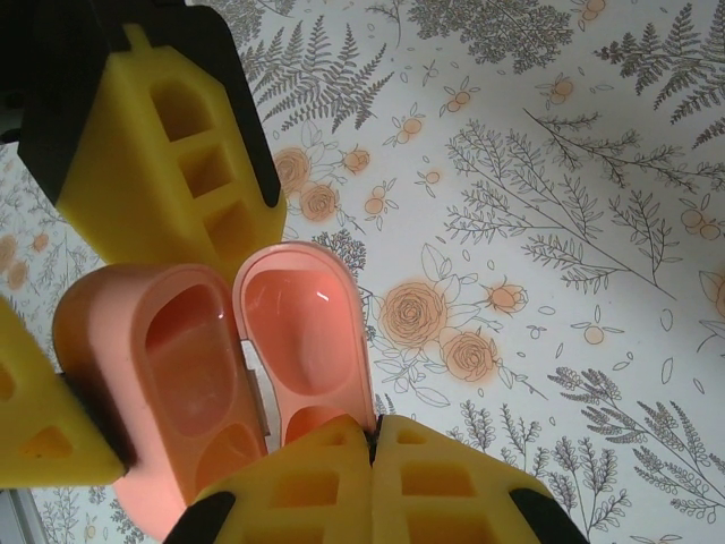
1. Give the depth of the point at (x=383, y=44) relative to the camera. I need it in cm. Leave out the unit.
32.8
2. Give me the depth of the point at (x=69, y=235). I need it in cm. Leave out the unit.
40.9
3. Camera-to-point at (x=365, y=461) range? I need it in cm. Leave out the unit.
7.1
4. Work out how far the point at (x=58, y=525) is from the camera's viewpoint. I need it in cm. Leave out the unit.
32.6
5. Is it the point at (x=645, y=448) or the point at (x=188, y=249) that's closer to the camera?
point at (x=188, y=249)
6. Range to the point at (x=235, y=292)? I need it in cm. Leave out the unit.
8.0
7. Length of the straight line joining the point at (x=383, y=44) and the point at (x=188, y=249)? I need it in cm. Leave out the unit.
30.1
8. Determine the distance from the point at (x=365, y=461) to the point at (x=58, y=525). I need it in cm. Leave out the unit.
37.8
